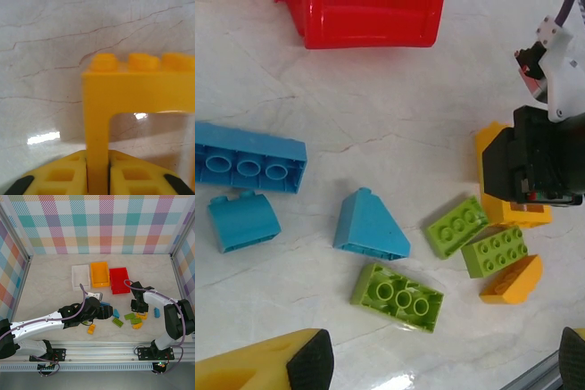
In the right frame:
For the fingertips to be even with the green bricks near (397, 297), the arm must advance fourteen centimetres.
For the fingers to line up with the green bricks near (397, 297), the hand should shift three centimetres left.
